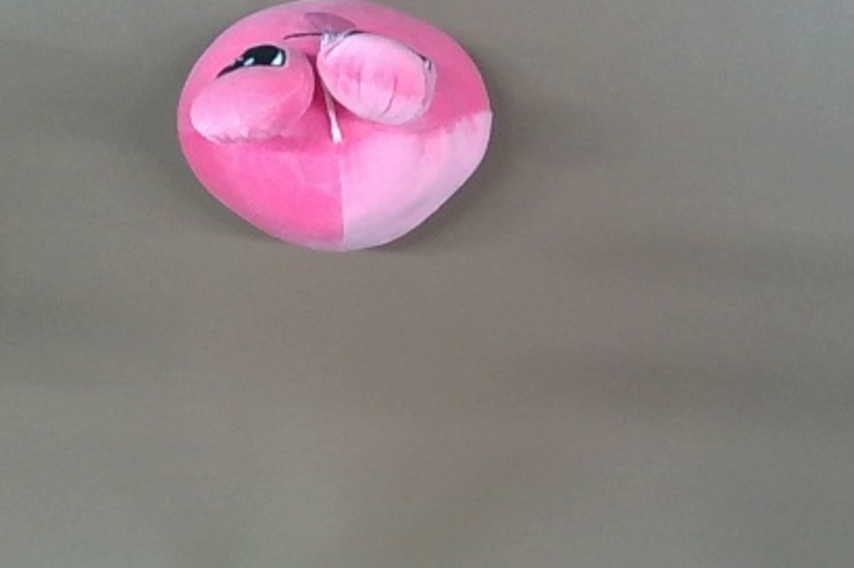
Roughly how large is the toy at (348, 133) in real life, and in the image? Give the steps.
Real size ≈ 15.2 cm
Opposite edges: (238, 23), (430, 214)
Apparent size = √((430 - 238)² + (214 - 23)²) = 271 px
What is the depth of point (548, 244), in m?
0.594
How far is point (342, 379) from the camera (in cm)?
63.1
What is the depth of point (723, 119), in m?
0.563
